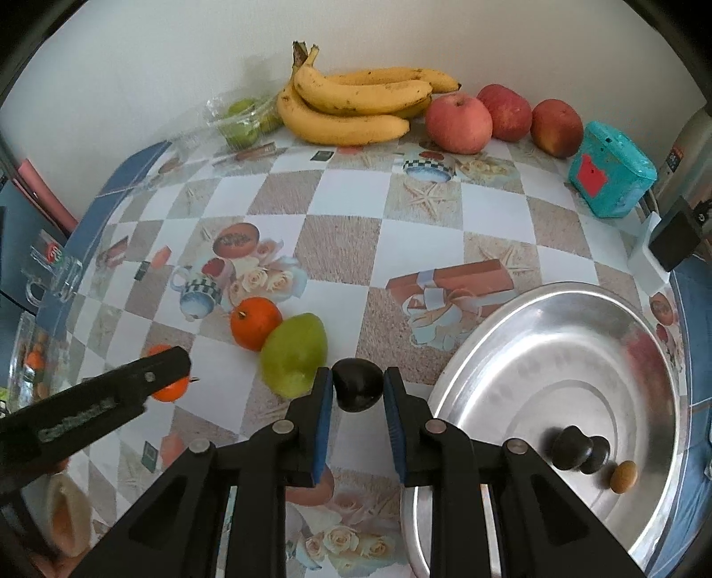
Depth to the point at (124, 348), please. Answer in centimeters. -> Measured from the camera, the point at (124, 348) is 20.4cm away.
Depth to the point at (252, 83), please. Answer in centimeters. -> Measured from the camera, the point at (252, 83) is 31.5cm away.
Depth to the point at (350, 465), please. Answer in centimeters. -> Measured from the camera, the point at (350, 465) is 14.6cm away.
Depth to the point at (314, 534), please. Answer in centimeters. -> Measured from the camera, the point at (314, 534) is 12.7cm away.
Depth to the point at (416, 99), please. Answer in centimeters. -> Measured from the camera, the point at (416, 99) is 22.1cm away.
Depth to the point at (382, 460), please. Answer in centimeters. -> Measured from the camera, the point at (382, 460) is 14.5cm away.
